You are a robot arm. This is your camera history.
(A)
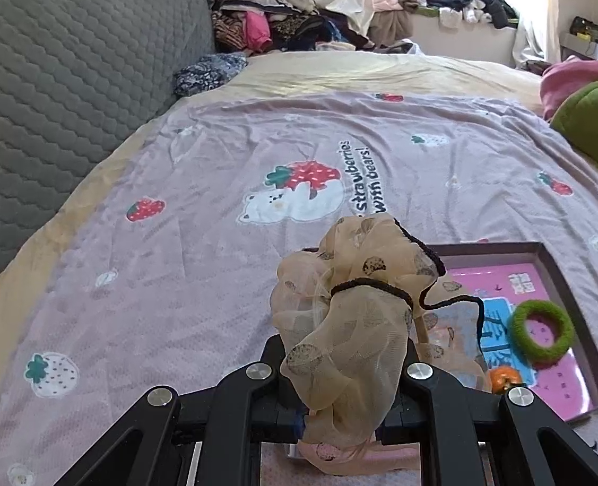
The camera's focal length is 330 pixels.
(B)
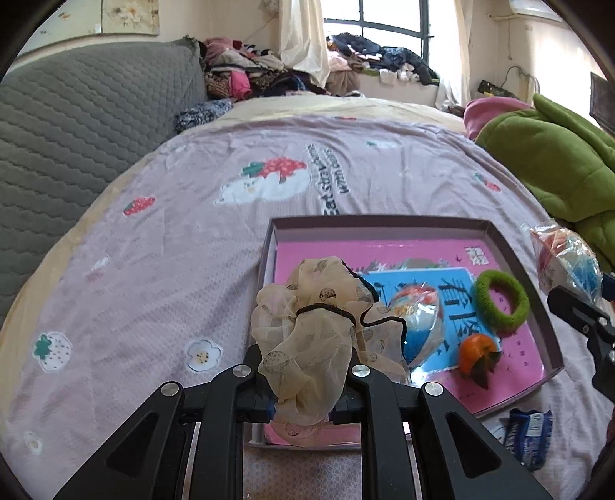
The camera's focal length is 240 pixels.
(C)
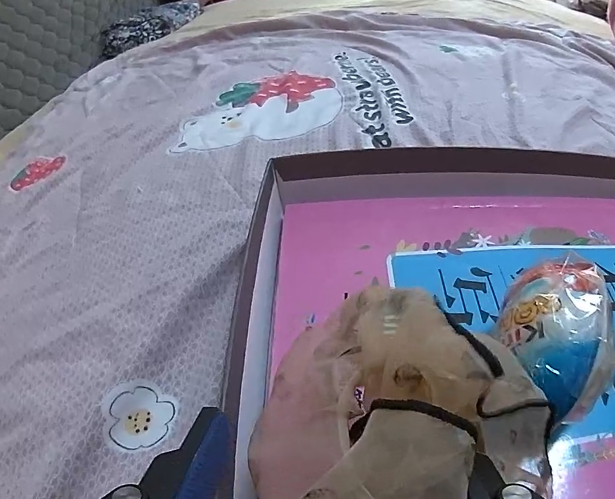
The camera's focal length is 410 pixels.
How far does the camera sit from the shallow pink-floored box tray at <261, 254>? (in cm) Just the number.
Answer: 19.5
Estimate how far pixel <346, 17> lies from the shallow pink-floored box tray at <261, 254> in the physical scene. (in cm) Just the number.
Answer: 57.9
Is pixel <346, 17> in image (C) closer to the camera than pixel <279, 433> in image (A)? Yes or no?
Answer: No
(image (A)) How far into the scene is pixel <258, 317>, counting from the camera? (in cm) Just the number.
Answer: 33.2
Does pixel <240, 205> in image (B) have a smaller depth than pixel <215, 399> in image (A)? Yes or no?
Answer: No
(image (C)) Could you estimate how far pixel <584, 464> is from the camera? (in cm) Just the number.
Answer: 11.4
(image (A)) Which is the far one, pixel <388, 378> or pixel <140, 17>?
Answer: pixel <140, 17>
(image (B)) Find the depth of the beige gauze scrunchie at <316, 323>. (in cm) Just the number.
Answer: 8.1
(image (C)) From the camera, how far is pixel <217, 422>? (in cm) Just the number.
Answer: 9.9
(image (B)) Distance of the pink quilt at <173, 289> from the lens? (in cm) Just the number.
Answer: 22.6
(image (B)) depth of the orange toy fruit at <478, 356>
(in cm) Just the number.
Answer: 13.8
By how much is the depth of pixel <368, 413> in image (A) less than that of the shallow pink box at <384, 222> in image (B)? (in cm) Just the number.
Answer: 19.3
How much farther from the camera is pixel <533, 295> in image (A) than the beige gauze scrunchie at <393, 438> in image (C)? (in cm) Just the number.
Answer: 22.4
